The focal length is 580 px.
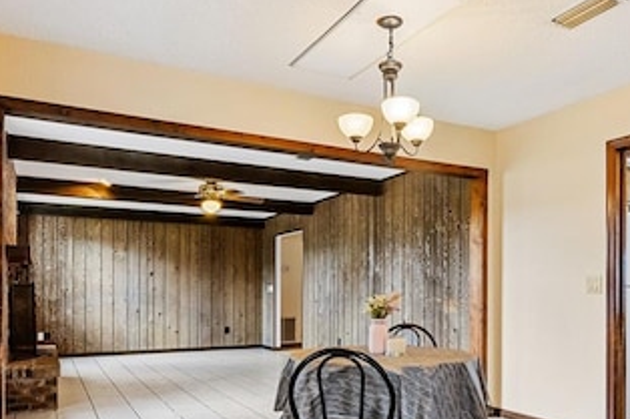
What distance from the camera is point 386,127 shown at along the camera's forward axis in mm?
4640

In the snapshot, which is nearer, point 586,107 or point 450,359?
point 450,359

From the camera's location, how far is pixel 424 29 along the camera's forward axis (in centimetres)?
316

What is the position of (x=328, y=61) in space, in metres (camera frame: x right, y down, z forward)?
(0.10, -0.87, 3.69)

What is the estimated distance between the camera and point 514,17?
3054mm

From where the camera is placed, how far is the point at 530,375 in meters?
4.42

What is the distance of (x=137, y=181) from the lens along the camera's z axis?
7.69 metres

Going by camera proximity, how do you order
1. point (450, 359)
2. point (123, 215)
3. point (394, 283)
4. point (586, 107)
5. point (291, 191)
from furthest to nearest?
point (123, 215)
point (291, 191)
point (394, 283)
point (586, 107)
point (450, 359)

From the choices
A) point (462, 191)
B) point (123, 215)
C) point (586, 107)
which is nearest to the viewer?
point (586, 107)

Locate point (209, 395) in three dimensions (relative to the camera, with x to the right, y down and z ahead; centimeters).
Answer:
(-106, 192, 586)

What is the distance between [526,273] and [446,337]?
1212 mm

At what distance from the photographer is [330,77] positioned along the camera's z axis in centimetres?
397

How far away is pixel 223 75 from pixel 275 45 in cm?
64

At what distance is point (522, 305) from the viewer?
4594 mm

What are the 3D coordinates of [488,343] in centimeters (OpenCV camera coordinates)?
(148, 115, 472)

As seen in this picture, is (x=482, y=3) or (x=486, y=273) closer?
(x=482, y=3)

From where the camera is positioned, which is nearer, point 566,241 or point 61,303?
point 566,241

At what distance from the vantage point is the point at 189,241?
34.0 ft

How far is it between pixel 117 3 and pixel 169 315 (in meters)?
7.57

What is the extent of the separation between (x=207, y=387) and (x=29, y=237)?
14.9 feet

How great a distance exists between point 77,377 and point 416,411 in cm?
605

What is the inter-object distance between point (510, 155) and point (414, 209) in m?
1.53

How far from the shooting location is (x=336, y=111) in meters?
4.45
